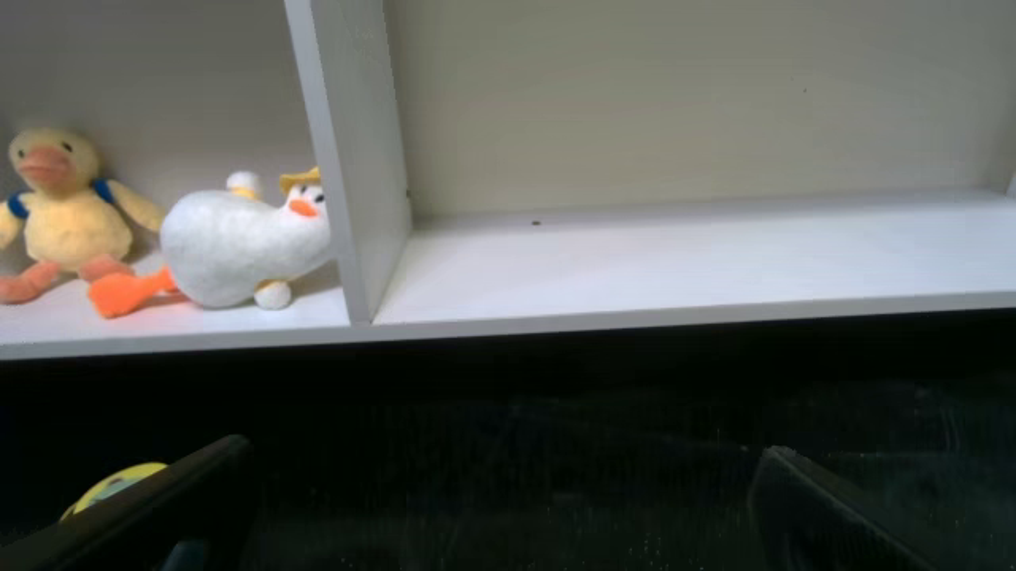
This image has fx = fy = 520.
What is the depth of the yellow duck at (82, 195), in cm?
40.1
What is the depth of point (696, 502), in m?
0.291
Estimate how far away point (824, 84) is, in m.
0.420
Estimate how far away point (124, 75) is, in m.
0.389
